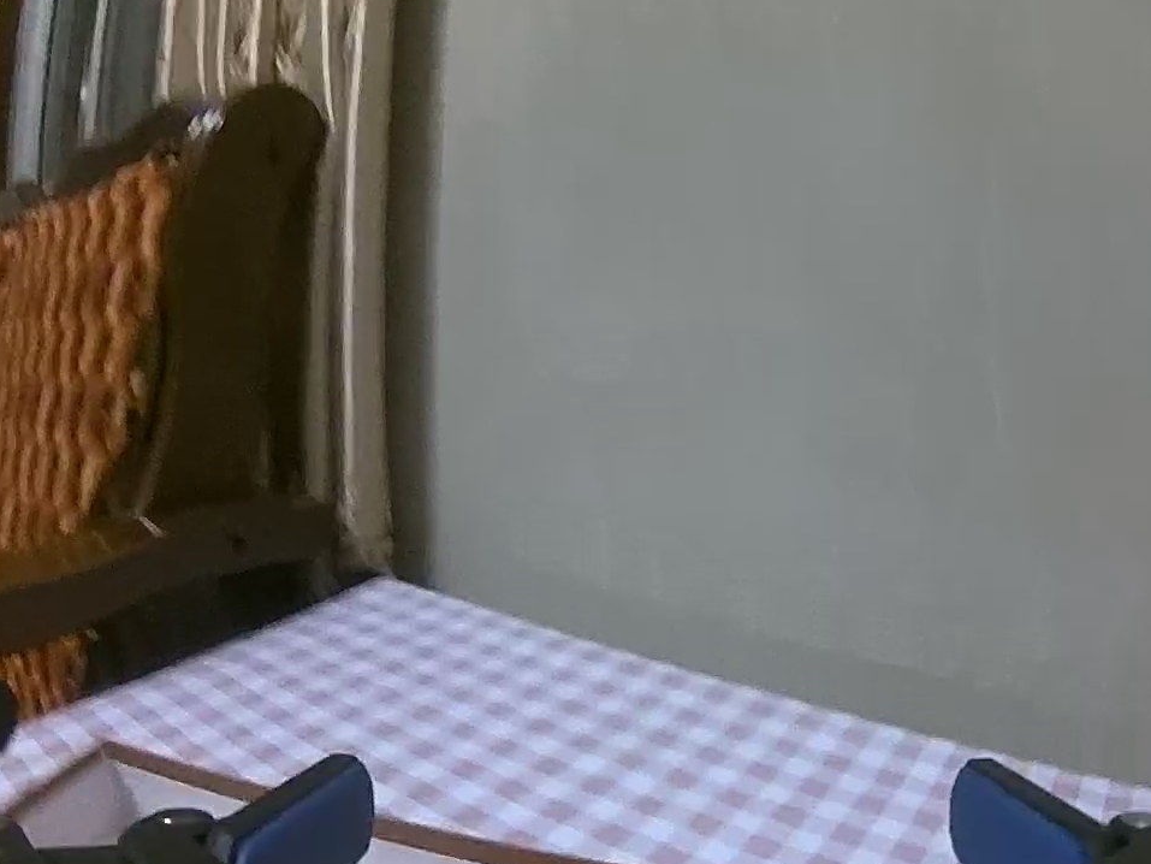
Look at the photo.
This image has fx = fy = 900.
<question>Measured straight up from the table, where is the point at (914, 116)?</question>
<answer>~34.4 centimeters</answer>
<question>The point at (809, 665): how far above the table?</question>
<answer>~0.0 centimeters</answer>
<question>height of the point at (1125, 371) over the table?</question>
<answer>~21.2 centimeters</answer>
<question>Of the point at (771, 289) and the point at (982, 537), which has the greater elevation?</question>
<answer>The point at (771, 289)</answer>
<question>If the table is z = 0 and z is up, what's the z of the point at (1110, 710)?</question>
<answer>~2.3 centimeters</answer>
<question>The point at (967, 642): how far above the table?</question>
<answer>~4.3 centimeters</answer>
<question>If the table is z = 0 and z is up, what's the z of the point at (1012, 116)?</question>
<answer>~34.6 centimeters</answer>
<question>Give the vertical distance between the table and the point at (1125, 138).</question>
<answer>~33.9 centimeters</answer>
